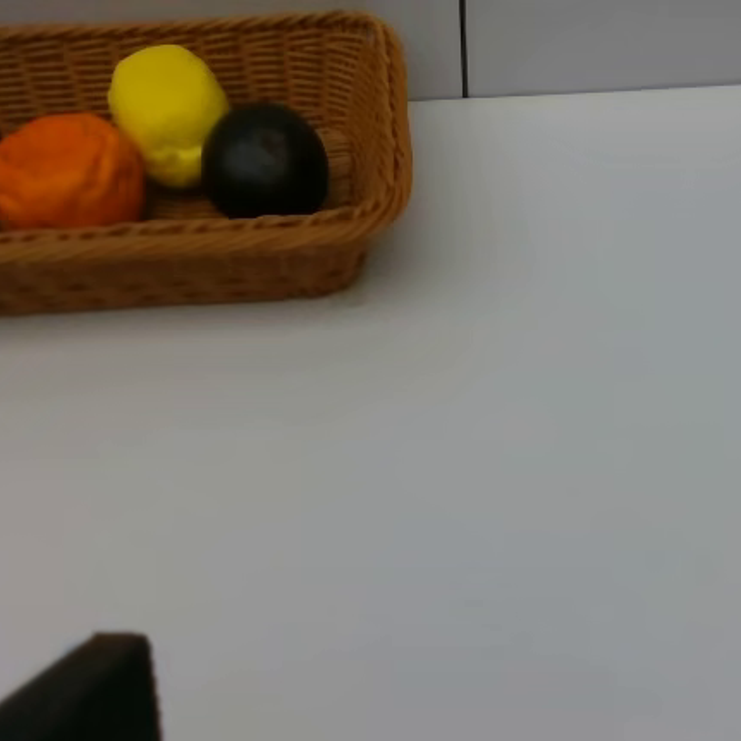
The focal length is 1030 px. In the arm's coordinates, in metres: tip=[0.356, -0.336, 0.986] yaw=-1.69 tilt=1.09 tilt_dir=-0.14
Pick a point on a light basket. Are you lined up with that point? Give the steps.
Light basket: at (179, 258)
Where the gripper would land, going straight down: below the image
Error right in the image: about -0.144 m
Error up in the image: about 0.308 m
Image right, in the arm's axes = (cos(yaw), sin(yaw)) = (cos(-1.69), sin(-1.69)) = (-0.119, -0.993)
Image up, in the arm's axes = (-sin(yaw), cos(yaw)) = (0.993, -0.119)
Move = error right * image right + error up * image up = -0.144 * (-0.119, -0.993) + 0.308 * (0.993, -0.119) = (0.323, 0.106) m
New position = tip + move = (0.356, -0.336) + (0.323, 0.106) = (0.679, -0.230) m
Length of the move = sqrt(0.323^2 + 0.106^2) = 0.340 m
Lined up (within 0.02 m)? 0.340 >= 0.02, so no
